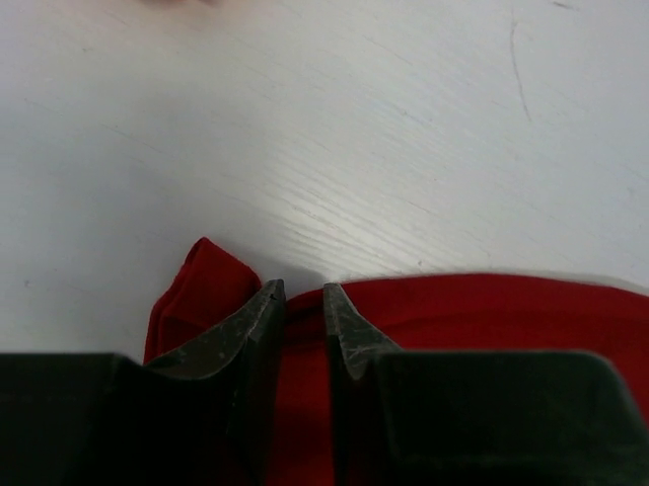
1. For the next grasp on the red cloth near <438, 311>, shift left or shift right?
Right
